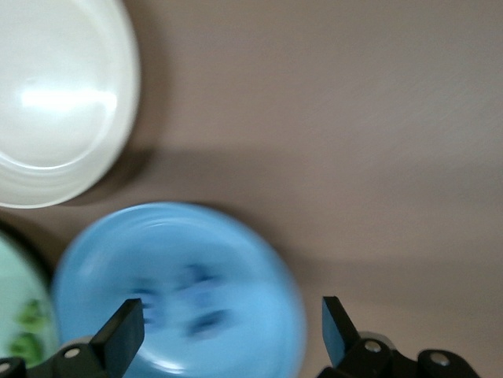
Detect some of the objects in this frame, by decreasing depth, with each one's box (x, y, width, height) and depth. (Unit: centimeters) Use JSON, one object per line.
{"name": "light green plate", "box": [0, 228, 58, 139], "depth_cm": 26.9}
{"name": "blue plate", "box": [53, 202, 253, 176], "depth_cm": 24.6}
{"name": "white plate", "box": [0, 0, 140, 208], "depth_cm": 24.0}

